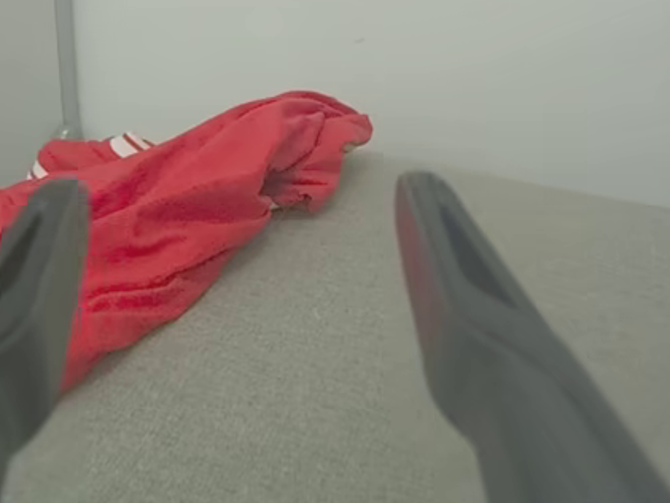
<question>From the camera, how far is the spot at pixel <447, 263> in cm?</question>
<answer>8.7cm.</answer>
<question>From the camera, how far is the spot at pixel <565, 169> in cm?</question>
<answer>75.6cm.</answer>
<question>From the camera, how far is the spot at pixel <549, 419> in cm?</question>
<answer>7.1cm.</answer>
